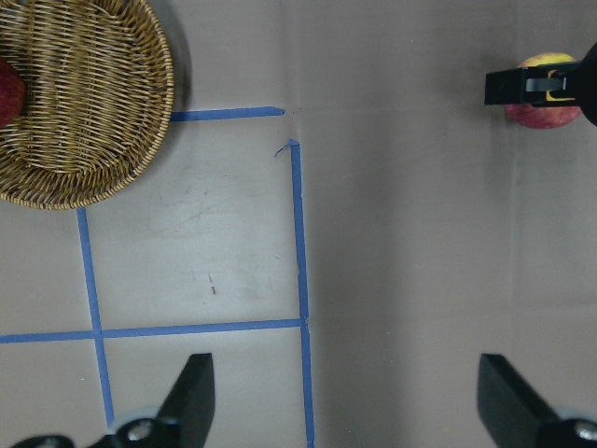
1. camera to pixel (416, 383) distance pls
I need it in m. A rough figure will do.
0.51 m
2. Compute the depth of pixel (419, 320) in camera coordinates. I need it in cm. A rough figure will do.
50 cm
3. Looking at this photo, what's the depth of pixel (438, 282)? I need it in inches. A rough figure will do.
19 in
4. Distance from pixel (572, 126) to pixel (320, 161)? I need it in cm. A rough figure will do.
27 cm
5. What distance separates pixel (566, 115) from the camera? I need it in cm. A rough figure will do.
40 cm
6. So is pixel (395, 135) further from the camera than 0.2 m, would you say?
Yes
